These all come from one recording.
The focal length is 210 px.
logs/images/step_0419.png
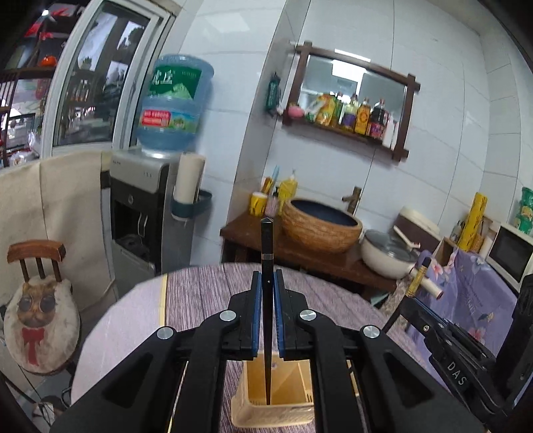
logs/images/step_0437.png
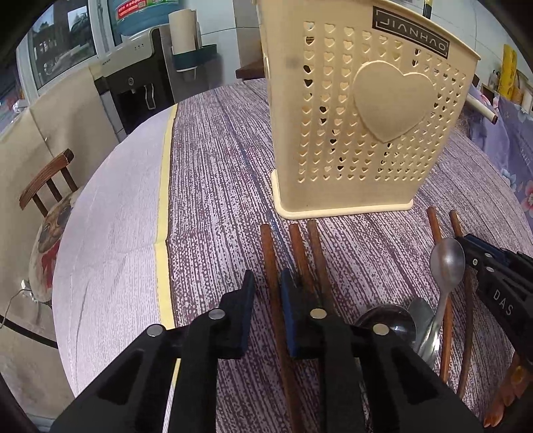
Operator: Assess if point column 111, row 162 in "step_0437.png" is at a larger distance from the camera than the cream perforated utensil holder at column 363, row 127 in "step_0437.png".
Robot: yes
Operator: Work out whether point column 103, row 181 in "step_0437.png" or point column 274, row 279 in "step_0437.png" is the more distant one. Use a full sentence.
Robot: Of point column 103, row 181 in "step_0437.png" and point column 274, row 279 in "step_0437.png", the more distant from the viewpoint is point column 103, row 181 in "step_0437.png".
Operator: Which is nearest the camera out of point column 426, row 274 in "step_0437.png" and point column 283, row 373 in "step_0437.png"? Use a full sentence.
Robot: Of point column 426, row 274 in "step_0437.png" and point column 283, row 373 in "step_0437.png", the lower depth value goes to point column 283, row 373 in "step_0437.png".
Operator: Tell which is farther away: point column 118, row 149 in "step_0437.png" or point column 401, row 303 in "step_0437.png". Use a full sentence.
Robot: For point column 118, row 149 in "step_0437.png" versus point column 401, row 303 in "step_0437.png", the deeper object is point column 118, row 149 in "step_0437.png".
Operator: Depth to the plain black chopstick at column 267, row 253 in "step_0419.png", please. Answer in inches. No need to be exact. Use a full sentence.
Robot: Looking through the camera, the plain black chopstick at column 267, row 253 in "step_0419.png" is about 5 inches away.
